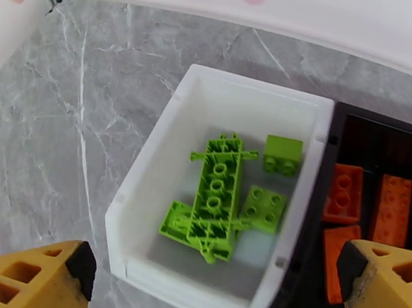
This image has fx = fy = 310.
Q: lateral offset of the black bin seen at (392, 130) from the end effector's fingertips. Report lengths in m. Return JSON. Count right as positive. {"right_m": 0.133}
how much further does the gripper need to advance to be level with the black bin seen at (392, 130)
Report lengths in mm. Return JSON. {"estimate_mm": 115}
